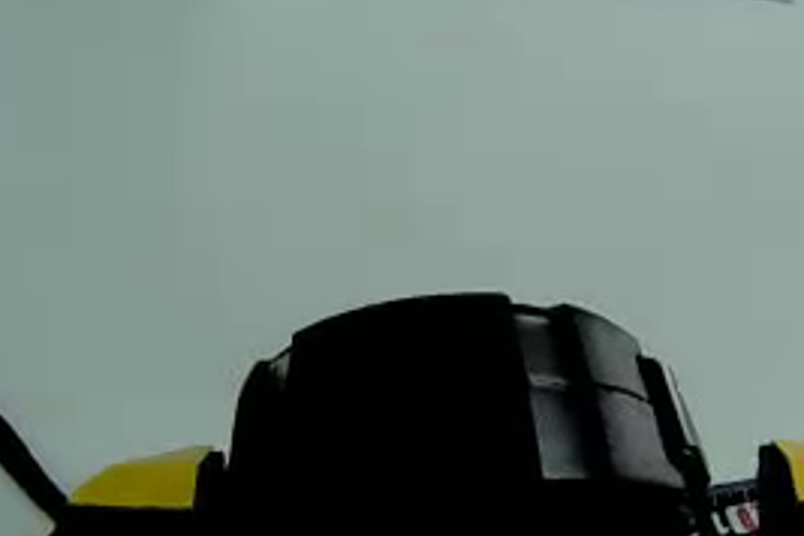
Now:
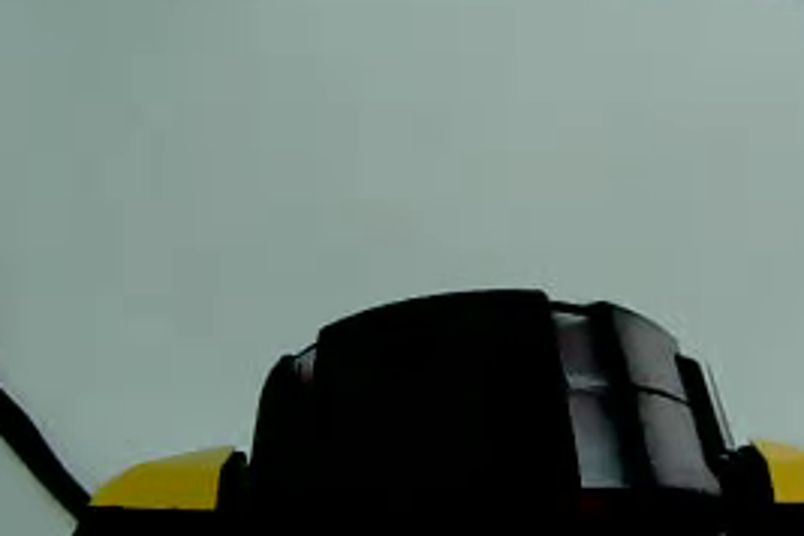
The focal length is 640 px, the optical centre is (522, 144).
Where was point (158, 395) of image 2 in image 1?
[136, 404]
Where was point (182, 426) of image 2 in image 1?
[155, 432]
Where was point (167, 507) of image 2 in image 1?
[144, 505]
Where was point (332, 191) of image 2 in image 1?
[305, 203]
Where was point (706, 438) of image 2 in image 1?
[667, 433]
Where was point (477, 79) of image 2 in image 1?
[446, 93]
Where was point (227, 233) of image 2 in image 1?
[202, 245]
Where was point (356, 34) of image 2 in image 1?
[328, 51]
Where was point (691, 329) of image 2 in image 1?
[659, 334]
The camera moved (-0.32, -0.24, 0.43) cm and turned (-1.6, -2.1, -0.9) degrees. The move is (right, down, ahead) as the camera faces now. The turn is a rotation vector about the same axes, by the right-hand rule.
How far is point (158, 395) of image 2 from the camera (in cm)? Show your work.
In image 1: (136, 404)
Lens distortion: too large to triangulate
Depth by eye ≈ 14.5 cm
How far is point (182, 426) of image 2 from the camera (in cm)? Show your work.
In image 1: (155, 432)
Lens distortion: too large to triangulate
Depth by eye ≈ 14.0 cm
